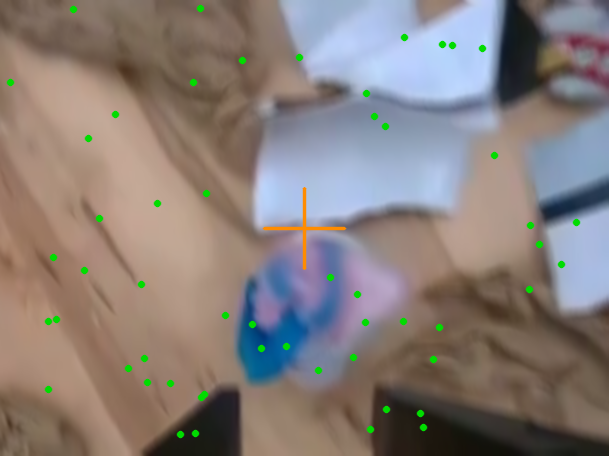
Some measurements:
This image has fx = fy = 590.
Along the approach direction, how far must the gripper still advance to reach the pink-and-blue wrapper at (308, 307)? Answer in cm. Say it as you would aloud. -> seven centimetres
